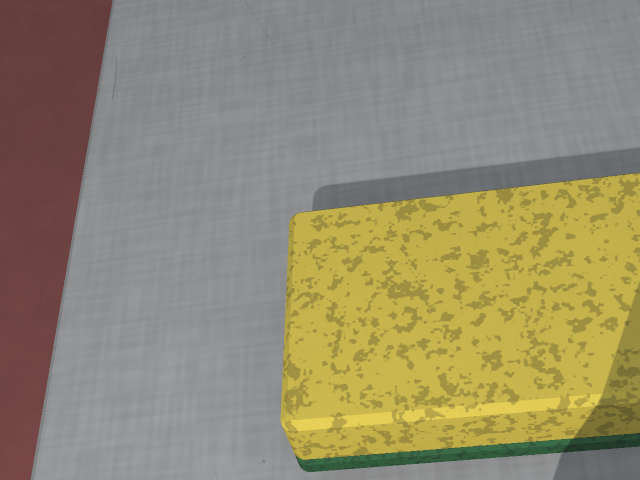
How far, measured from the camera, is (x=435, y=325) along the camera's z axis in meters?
0.27

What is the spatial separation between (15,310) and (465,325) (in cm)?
118.5

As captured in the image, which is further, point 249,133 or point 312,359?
point 249,133

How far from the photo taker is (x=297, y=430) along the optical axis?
0.26 m

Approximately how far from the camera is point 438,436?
263 mm

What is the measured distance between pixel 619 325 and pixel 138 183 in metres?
0.17

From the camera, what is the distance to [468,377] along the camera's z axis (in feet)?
0.85

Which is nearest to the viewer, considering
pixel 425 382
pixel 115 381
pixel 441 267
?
pixel 425 382

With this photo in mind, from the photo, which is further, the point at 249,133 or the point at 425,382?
the point at 249,133

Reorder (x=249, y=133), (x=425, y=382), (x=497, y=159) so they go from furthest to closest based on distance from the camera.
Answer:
1. (x=249, y=133)
2. (x=497, y=159)
3. (x=425, y=382)

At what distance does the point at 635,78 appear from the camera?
13.72 inches

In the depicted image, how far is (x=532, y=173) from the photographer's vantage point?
1.086 feet

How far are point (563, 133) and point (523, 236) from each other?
68mm

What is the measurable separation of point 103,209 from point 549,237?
15.5cm

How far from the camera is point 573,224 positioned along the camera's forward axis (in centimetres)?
28.4

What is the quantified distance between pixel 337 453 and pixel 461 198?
0.262 ft

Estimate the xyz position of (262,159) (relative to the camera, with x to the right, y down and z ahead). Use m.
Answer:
(-0.020, -0.027, 0.358)

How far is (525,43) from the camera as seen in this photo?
37.0 centimetres

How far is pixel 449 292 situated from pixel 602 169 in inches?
3.18

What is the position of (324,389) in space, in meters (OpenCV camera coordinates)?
(0.001, 0.038, 0.266)

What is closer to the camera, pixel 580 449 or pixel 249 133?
pixel 580 449

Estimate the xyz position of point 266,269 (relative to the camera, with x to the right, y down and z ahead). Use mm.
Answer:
(-17, 9, 327)

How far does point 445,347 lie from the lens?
0.27m
